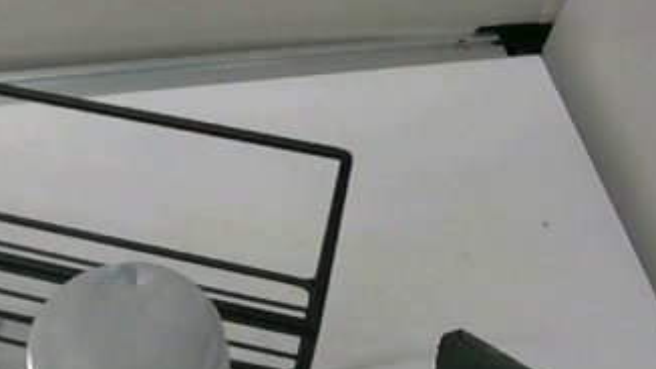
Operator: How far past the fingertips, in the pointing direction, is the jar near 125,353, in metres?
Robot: 0.038 m
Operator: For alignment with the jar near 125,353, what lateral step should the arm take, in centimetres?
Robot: 2.5 cm left
